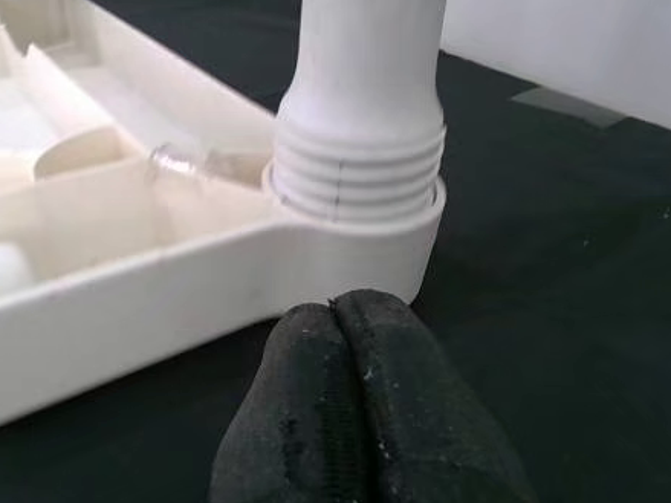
**Question:** Check which of the spot at <433, 3> and the spot at <635, 309> is farther from the camera.
**Answer:** spot at <635, 309>

**Question:** How far would I have to move to get from the spot at <473, 344> to the spot at <635, 309> in a straight line? I need it in centimetres. Digits only.
**Answer:** 6.7

**Question:** Compute the depth of the spot at <584, 315> in camera coordinates. I need it in centimetres. Digits only.
**Answer:** 22.0

